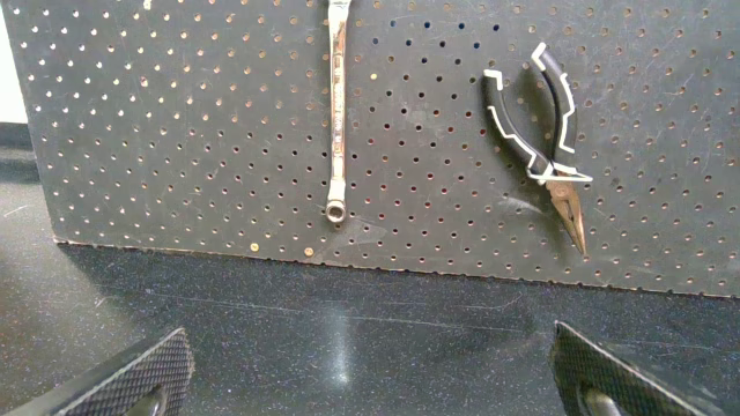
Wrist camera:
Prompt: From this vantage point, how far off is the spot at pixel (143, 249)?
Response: ~37.1 centimetres

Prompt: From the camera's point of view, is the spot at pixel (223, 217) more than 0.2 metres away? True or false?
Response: true

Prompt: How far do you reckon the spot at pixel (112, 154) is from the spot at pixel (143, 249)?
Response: ~9.6 centimetres

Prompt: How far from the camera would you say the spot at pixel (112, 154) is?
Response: ~34.2 centimetres

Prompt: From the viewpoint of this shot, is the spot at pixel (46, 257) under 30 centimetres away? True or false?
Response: false

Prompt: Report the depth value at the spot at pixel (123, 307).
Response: ~30.4 centimetres

